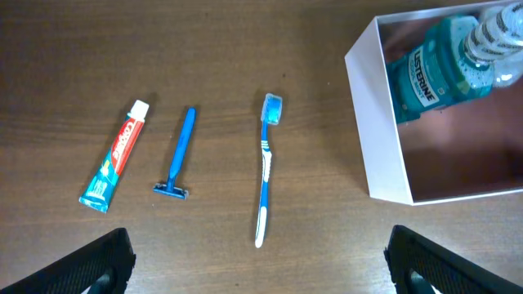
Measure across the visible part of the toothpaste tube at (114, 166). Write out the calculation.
Real span: about 14.1 cm
Opposite edges: (91, 208), (149, 106)
Apparent span = sqrt((149 - 91)^2 + (208 - 106)^2) = 117 px
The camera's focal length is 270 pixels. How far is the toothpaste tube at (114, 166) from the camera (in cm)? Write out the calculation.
Depth = focal length * real span / apparent span = 270 * 14.1 / 117 = 32.5 cm
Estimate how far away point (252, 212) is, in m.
0.333
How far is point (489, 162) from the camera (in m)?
0.343
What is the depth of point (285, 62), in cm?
35.6
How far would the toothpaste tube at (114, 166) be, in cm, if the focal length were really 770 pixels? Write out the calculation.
Depth = focal length * real span / apparent span = 770 * 14.1 / 117 = 92.8 cm
